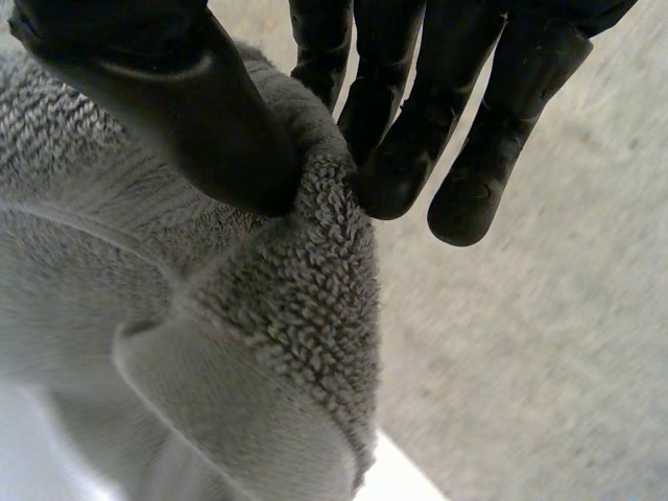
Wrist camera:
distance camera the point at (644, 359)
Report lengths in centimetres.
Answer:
57.4 centimetres.
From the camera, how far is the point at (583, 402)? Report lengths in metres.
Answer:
0.602 metres.
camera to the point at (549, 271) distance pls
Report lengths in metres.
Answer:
0.618 metres.
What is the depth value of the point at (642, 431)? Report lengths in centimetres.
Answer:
57.6 centimetres.
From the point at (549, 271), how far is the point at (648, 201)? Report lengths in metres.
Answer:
0.160 metres.
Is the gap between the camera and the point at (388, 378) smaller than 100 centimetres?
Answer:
Yes.
